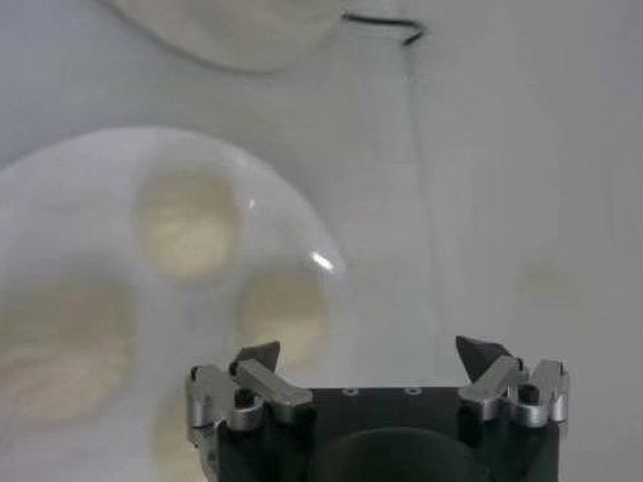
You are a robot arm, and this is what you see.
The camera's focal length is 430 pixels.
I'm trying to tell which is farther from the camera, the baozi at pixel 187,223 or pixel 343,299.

Pixel 343,299.

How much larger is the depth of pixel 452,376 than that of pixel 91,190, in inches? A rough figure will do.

8 in.

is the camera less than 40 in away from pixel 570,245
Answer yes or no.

Yes.

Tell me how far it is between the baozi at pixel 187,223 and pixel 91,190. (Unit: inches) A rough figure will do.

3 in.

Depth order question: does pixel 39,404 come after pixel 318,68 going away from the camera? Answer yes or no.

No.

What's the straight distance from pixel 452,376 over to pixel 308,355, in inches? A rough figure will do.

9 in.

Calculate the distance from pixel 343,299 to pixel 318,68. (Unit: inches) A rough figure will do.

10 in.

